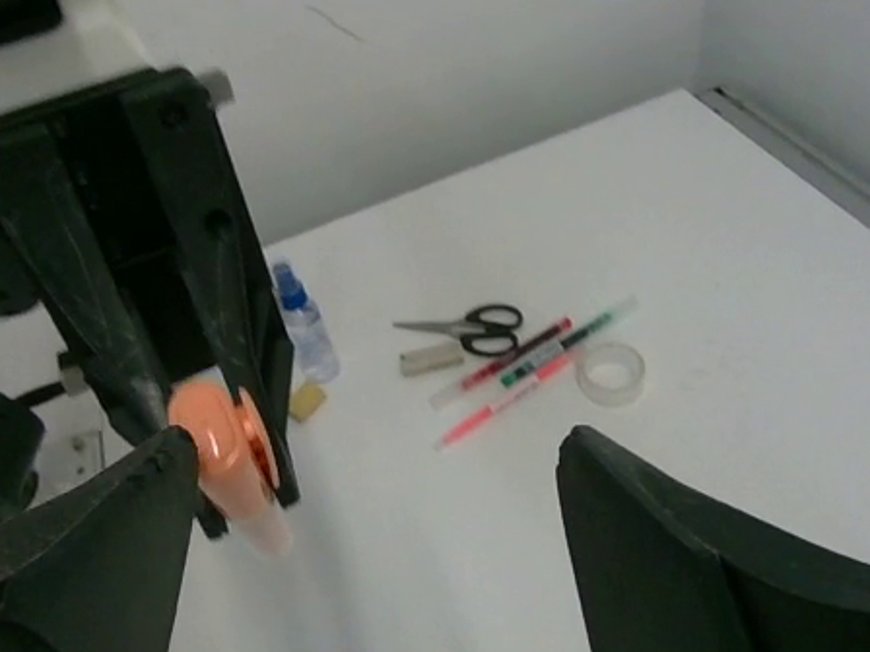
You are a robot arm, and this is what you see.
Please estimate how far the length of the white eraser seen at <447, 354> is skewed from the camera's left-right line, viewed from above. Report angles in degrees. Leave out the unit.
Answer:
10
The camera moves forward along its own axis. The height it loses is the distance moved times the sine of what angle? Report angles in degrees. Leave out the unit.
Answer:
47
